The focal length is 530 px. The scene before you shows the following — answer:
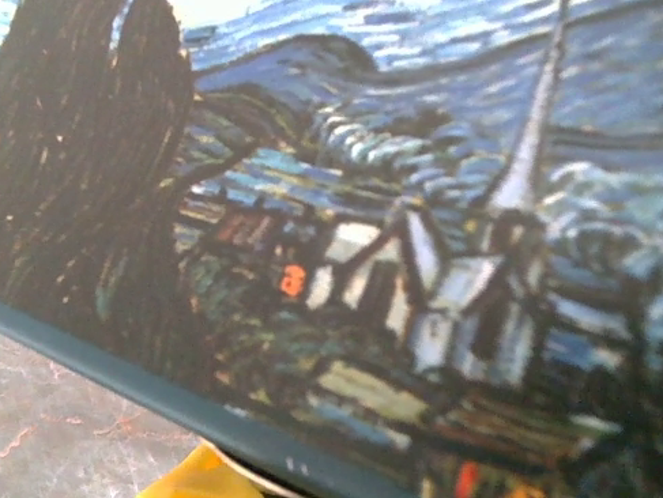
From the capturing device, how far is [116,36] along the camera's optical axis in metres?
0.099

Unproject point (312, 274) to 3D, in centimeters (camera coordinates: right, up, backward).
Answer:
(-0.2, -0.3, -7.0)

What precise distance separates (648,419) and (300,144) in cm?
5.5

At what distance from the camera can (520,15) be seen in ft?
0.230

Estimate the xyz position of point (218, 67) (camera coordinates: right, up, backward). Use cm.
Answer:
(-1.8, 2.9, -8.7)

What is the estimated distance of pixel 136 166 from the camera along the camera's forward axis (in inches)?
3.42

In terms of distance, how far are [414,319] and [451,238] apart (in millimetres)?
11

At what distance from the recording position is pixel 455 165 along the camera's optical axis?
0.220 feet

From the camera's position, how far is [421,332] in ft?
0.206

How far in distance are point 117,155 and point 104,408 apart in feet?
0.702

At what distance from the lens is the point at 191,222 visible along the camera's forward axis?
7.9 centimetres

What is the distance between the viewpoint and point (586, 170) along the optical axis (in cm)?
6.1

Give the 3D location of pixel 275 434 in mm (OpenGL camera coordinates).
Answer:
(-7, -23, -65)

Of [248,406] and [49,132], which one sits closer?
[248,406]

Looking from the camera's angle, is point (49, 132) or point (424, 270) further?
point (49, 132)

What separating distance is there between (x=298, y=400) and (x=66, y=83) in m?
0.075

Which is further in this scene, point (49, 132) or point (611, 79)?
point (49, 132)

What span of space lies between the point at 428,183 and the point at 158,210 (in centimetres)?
4.2

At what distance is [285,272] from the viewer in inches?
2.79

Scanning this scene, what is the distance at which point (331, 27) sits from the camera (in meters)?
0.081

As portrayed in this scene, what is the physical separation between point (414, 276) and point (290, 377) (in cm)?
2.0
